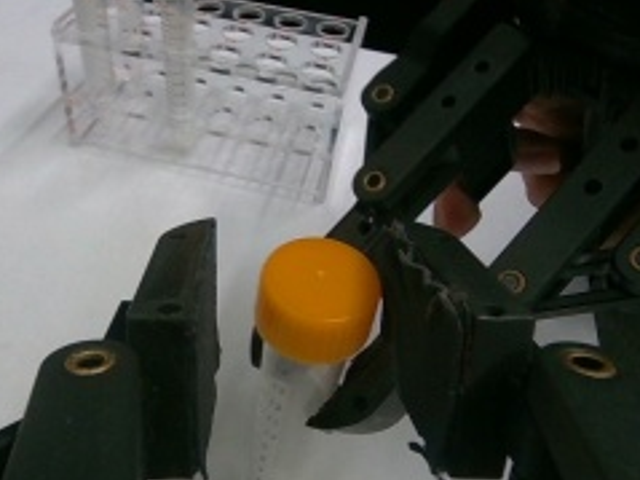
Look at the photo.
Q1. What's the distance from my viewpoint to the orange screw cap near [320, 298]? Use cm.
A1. about 9.8 cm

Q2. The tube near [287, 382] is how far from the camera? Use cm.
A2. about 11.1 cm

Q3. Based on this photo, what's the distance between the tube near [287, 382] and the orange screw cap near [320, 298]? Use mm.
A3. about 23 mm

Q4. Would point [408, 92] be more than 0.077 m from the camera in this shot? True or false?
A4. true

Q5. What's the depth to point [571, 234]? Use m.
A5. about 0.116 m

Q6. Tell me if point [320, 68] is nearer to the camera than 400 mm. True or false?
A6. true

